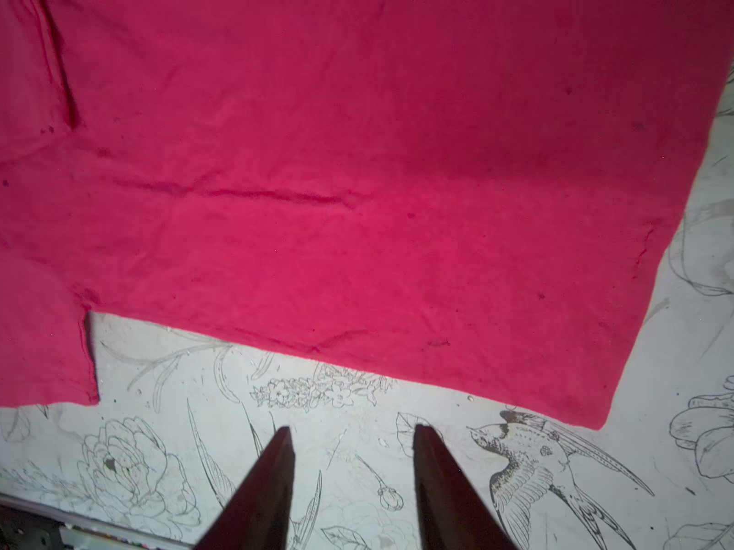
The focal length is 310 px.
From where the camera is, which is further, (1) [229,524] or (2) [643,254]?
(2) [643,254]

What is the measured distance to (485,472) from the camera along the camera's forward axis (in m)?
0.236

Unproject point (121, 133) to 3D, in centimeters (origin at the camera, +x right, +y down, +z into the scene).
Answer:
(-18.5, -9.9, 22.4)

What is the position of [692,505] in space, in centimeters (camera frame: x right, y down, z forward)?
(21.6, 14.3, 21.6)

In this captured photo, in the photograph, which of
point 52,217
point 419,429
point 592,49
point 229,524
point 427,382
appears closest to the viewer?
point 229,524

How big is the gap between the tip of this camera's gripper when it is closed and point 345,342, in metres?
0.133

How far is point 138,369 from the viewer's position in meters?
0.271

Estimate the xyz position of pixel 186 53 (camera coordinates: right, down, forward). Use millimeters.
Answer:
(-123, -141, 203)

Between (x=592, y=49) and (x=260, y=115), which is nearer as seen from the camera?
(x=592, y=49)

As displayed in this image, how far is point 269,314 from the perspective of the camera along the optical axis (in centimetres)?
23.5

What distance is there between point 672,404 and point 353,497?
234mm

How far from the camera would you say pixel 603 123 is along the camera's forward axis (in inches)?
6.91

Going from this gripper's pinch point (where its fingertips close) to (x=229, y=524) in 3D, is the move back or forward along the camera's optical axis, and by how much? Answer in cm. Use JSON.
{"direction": "back", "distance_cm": 3.5}

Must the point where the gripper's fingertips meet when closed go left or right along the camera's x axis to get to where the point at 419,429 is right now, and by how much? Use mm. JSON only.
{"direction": "right", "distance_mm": 20}

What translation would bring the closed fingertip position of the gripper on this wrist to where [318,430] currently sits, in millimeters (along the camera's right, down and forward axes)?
(-37, 69, 157)

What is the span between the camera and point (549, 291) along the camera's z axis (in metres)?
0.199

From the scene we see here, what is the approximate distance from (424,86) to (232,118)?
129 mm

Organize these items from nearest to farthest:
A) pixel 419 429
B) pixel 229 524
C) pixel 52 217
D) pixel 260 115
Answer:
pixel 229 524 < pixel 419 429 < pixel 260 115 < pixel 52 217

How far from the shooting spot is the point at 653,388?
0.670 ft

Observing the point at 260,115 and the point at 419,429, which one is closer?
the point at 419,429

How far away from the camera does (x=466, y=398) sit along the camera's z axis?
226mm

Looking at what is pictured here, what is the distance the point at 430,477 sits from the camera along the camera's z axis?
0.076 m

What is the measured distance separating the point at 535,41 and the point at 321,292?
190mm

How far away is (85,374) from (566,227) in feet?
1.344

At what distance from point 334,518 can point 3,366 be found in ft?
1.171

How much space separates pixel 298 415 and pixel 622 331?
233mm

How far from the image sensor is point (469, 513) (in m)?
0.065
